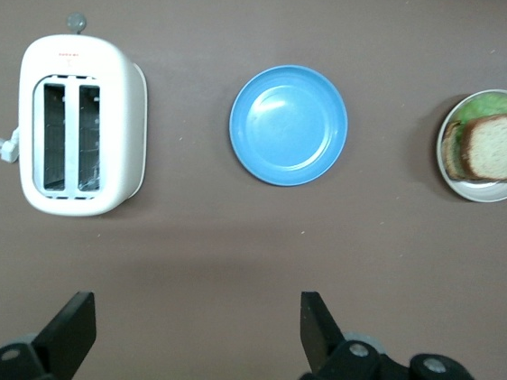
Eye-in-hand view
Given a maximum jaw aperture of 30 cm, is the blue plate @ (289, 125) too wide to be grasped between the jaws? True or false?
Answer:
false
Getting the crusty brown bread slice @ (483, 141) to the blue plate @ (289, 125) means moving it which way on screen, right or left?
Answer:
left
